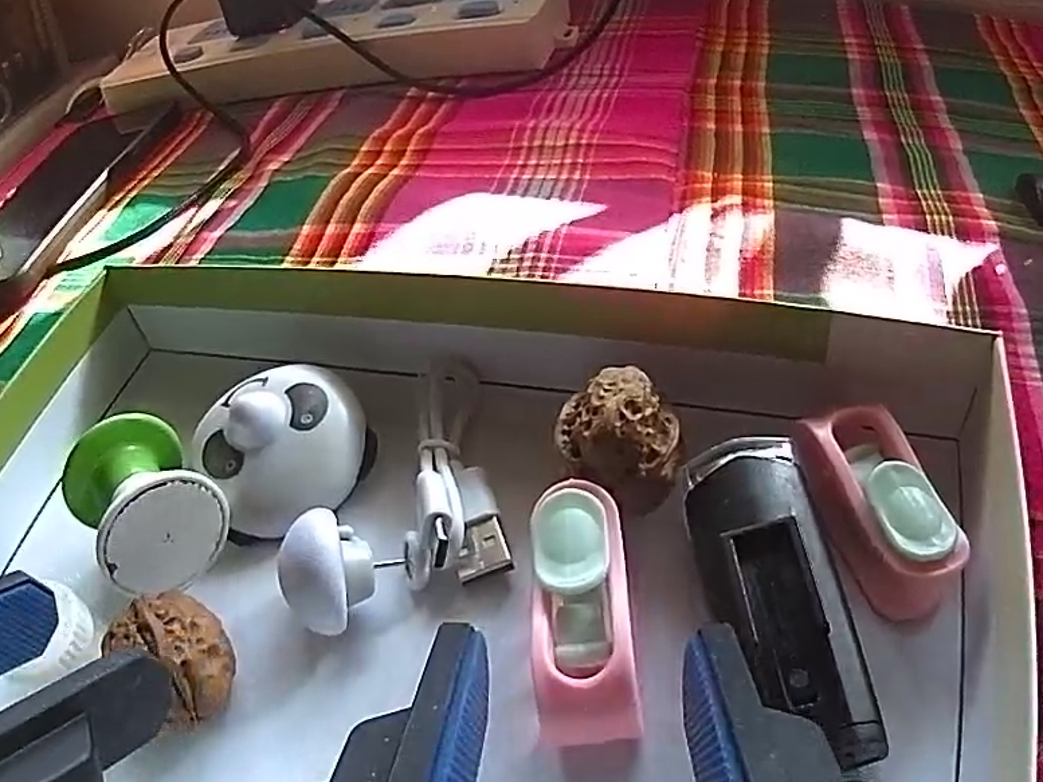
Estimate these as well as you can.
[INFO] the rough walnut at (612, 415) breadth: 0.026 m
[INFO] the rough walnut at (612, 415) to the pink clip at (577, 605) dist: 0.039 m
[INFO] the smooth brown walnut at (181, 636) observed depth: 0.147 m
